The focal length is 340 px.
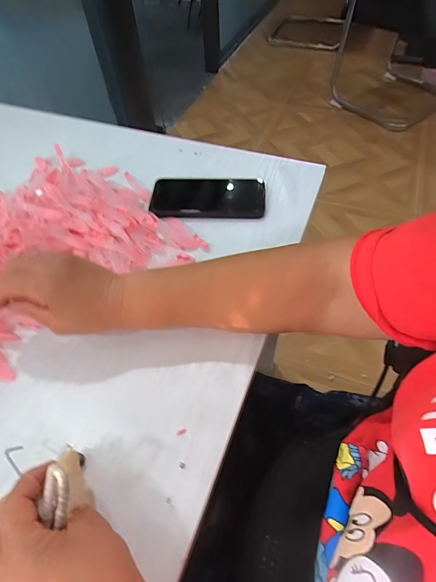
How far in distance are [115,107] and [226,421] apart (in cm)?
189.9

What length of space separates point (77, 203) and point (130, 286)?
206mm

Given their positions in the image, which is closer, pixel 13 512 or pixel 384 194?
pixel 13 512

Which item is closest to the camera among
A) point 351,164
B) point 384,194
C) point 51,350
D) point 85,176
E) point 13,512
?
point 13,512

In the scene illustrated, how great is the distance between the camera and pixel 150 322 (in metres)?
0.33

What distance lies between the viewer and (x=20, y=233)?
414 millimetres

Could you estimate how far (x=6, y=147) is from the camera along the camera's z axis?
1.921ft

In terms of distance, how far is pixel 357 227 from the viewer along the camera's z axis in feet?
4.69

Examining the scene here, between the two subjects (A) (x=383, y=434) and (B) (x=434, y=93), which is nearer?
(A) (x=383, y=434)

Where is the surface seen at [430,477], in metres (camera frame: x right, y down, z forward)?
(0.125, 0.110, 0.203)

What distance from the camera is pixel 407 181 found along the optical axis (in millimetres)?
1417

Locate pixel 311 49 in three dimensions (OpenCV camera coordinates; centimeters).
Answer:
(61.3, -157.5, 225.0)

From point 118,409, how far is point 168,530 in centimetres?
11.1

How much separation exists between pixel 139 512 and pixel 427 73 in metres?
2.03

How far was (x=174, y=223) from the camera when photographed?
1.515ft

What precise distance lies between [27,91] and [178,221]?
77.41 inches

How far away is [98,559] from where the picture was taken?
0.22 meters

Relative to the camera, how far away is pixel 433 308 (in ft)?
0.76

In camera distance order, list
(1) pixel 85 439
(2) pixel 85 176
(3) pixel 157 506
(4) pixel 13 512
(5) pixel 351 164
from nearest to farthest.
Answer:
(4) pixel 13 512
(3) pixel 157 506
(1) pixel 85 439
(2) pixel 85 176
(5) pixel 351 164

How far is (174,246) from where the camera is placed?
440 millimetres

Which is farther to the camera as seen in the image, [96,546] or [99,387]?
[99,387]

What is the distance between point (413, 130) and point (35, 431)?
1.81 m

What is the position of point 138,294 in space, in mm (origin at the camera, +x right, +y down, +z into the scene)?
(-75, 3, 324)
